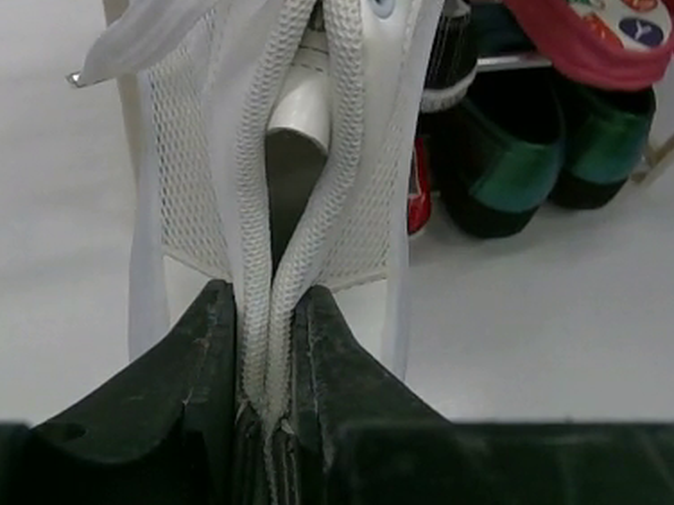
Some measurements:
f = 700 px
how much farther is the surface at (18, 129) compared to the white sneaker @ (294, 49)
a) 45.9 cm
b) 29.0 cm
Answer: a
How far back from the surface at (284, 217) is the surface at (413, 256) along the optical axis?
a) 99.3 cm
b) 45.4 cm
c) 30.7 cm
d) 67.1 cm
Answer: b
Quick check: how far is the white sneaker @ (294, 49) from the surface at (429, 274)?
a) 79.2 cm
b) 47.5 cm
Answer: b
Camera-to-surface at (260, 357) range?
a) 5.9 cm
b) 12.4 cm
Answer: b
